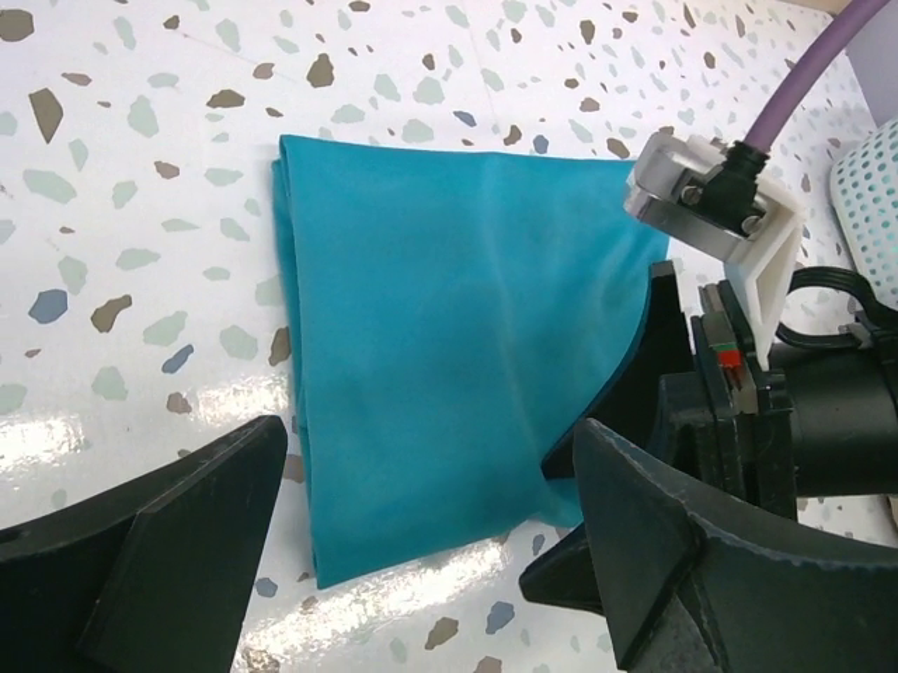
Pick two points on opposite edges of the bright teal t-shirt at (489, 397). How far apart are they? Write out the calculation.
Physical size ≈ 21.5 cm
Edges: (463, 152), (504, 531)
Size in pixels = √((504 − 463)² + (531 − 152)²) = 381 px
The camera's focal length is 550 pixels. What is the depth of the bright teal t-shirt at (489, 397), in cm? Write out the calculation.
Distance from the camera = focal length × physical size ÷ size in pixels = 550 × 21.5 ÷ 381 = 31.0 cm
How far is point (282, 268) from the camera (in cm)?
27.2
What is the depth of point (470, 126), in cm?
34.7
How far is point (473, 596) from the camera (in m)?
0.27
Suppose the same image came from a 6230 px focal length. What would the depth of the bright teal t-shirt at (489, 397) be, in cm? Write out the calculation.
Distance from the camera = focal length × physical size ÷ size in pixels = 6230 × 21.5 ÷ 381 = 351.6 cm
